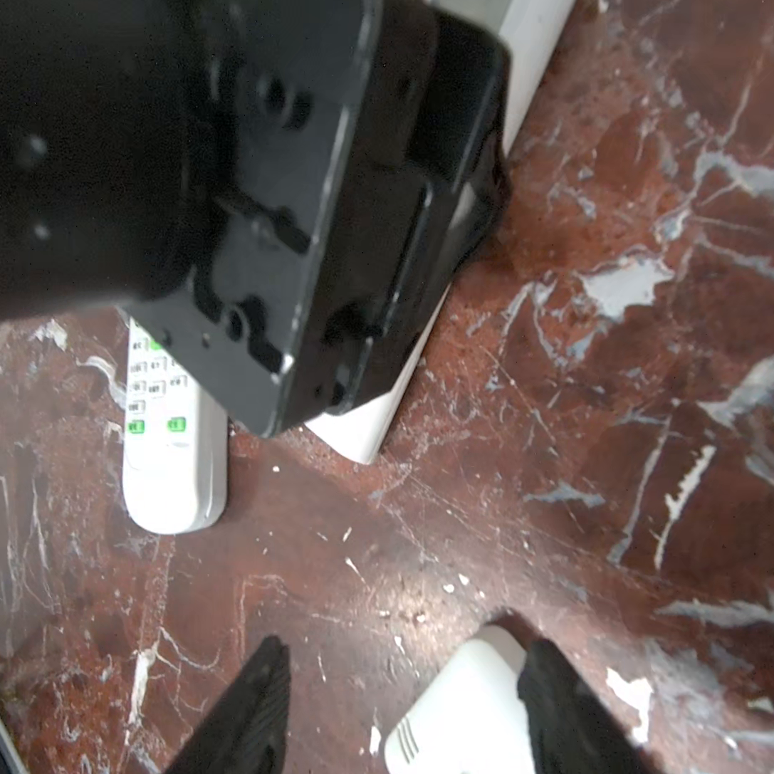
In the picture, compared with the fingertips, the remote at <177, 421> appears higher.
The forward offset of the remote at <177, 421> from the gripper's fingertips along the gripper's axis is 11.5 centimetres.
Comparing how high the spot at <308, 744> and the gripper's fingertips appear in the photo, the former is lower.
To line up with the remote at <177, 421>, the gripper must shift left.
